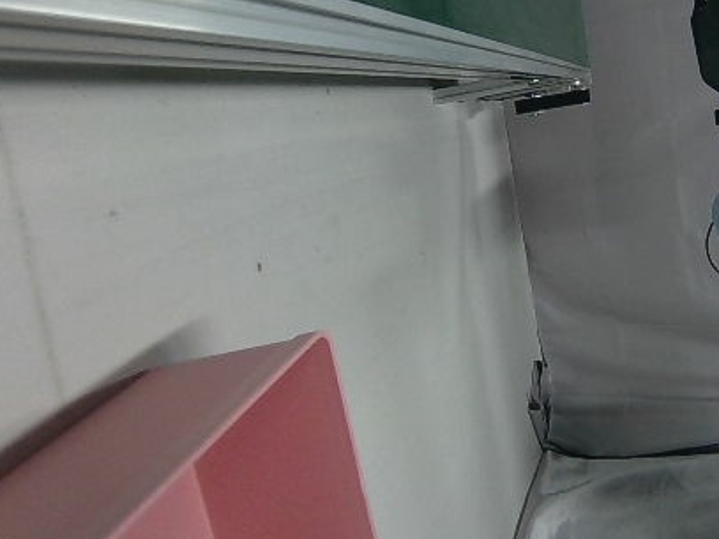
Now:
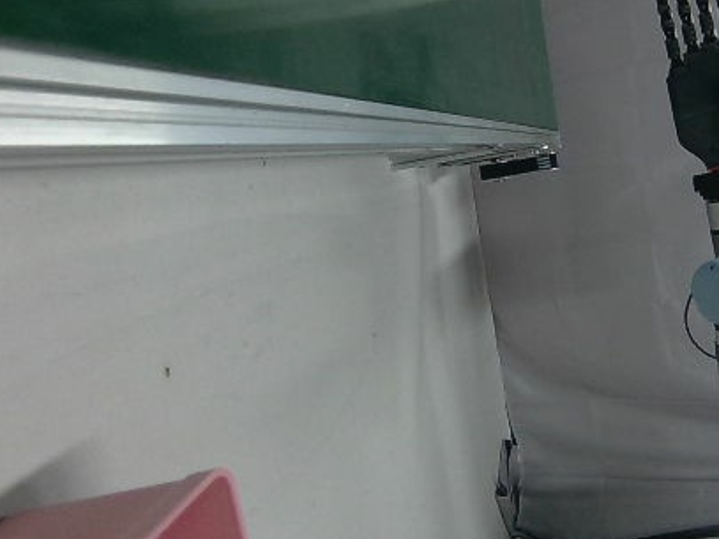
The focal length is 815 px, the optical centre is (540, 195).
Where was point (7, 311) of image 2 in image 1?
[141, 205]
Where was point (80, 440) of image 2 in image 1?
[198, 316]
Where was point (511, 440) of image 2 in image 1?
[542, 362]
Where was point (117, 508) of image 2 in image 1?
[243, 358]
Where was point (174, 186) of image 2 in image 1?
[257, 108]
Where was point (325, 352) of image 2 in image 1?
[382, 264]
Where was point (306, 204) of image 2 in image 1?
[363, 130]
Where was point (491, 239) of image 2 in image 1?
[524, 173]
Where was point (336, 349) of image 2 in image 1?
[391, 262]
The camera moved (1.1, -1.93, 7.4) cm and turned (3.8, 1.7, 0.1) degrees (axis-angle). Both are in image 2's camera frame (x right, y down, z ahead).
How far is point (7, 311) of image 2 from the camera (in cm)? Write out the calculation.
Same point in image 1: (141, 205)
Lens distortion: small
Without the rotation = (141, 205) rotated by (-3.8, -1.7, -0.1) degrees = (109, 260)
Parallax in x = 109 - 7 = 102 px
Pixels from centre = 109 - 540 = -431 px
Depth = (focal length * move right - pixels from centre * move ahead) / parallax = (815 * 1.1 - (-431) * 7.4) / 102 = (896.5 - (-3189.4)) / 102 = 4085.9 / 102 = 40.1 cm
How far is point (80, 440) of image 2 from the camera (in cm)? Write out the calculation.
Same point in image 1: (198, 316)
Lens distortion: small
Without the rotation = (198, 316) rotated by (-3.8, -1.7, -0.1) degrees = (165, 374)
Parallax in x = 165 - 80 = 85 px
Pixels from centre = 165 - 540 = -375 px
Depth = (focal length * move right - pixels from centre * move ahead) / parallax = (815 * 1.1 - (-375) * 7.4) / 85 = (896.5 - (-2775)) / 85 = 3671.5 / 85 = 43.2 cm
